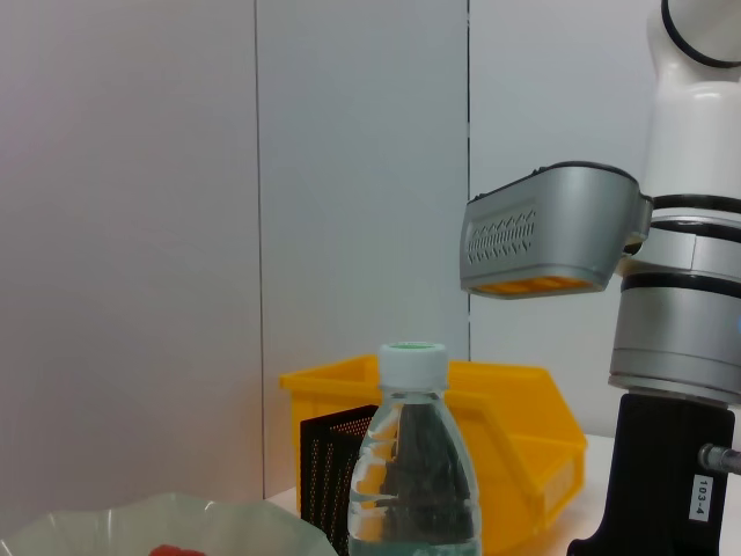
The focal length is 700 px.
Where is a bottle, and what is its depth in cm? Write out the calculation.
Pixel: (412, 487)
Endpoints: (360, 449), (467, 449)
Size in the image = 467 - 360 = 107 px
True size ≈ 4.9 cm
Distance from the camera = focal length * true size / size in the image = 700 * 4.9 / 107 = 32.1 cm
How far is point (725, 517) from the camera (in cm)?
60.1
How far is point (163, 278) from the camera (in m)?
0.560
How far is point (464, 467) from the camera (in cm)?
31.8
